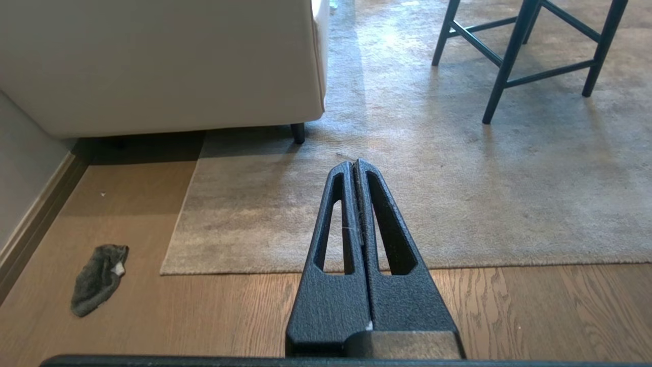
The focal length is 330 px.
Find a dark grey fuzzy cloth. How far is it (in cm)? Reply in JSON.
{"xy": [98, 278], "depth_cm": 83.2}
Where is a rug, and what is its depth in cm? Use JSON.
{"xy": [521, 191], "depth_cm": 90.1}
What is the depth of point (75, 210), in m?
1.01
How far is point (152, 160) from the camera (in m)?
1.11
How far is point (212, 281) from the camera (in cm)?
82.6
